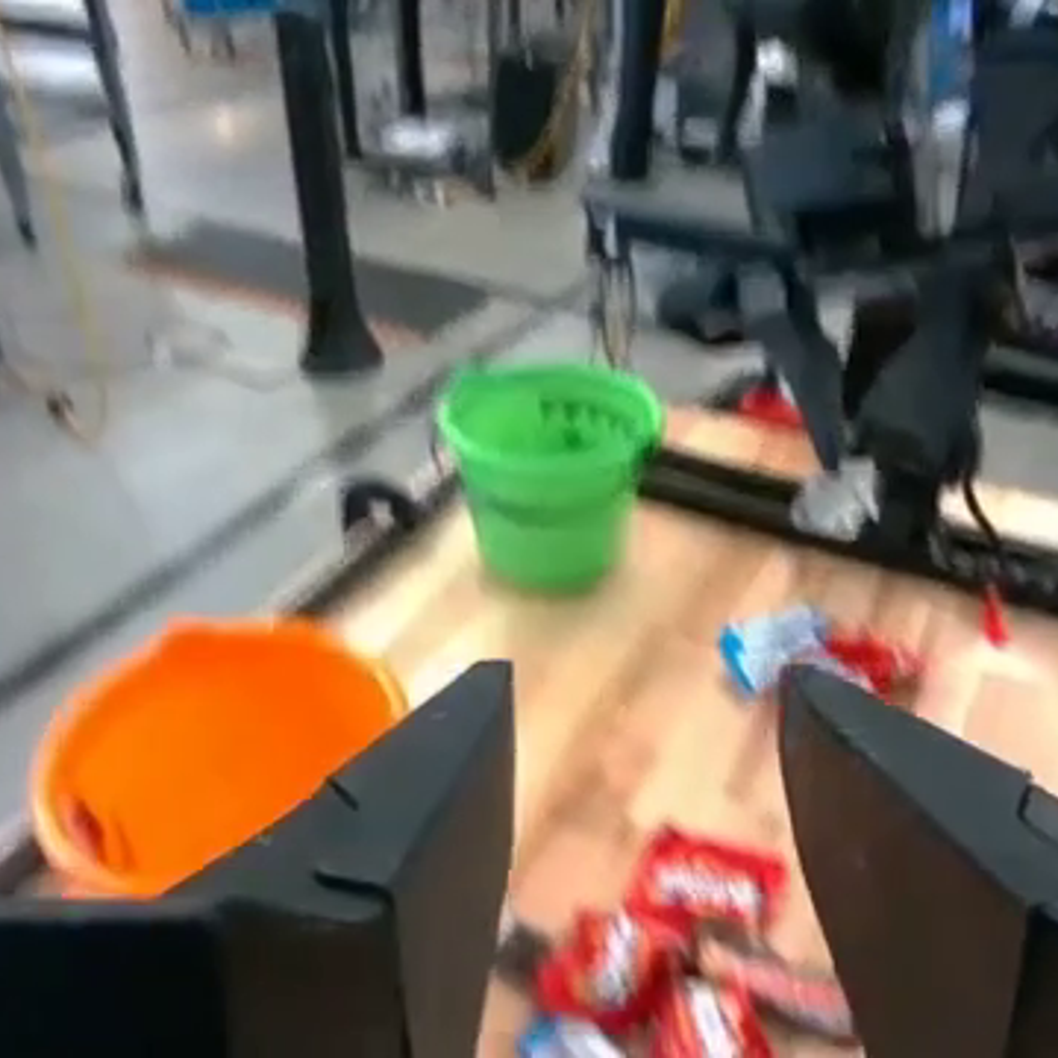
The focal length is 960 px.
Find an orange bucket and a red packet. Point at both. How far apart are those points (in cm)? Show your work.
Orange bucket: at (186, 750), depth ≈ 50.5 cm
Red packet: at (709, 880), depth ≈ 53.0 cm
Offset in the image plane ≈ 29.2 cm
Depth offset = 53.0 - 50.5 = 2.5 cm
Total distance = √(offset in the image plane² + depth offset²) = √(29.2² + 2.5²) = 29.3 cm
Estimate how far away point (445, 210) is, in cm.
429.0
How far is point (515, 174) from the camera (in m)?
4.58
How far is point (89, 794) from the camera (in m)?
0.45
